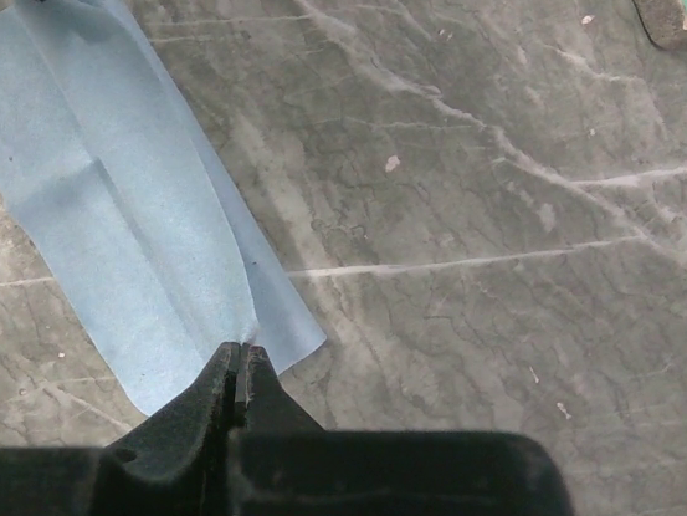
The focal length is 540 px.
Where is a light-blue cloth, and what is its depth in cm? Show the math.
Location: (66, 102)
Edge pixels: (40, 249), (211, 147)
Apparent span = √((211 - 40)² + (249 - 147)²) = 199 px
Actual span ≈ 6.5 cm
Distance = focal length × actual span / apparent span = 540 × 6.5 / 199 = 17.6 cm
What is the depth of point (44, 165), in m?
0.17
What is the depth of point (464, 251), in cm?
17.8
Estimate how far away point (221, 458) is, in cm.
7.7
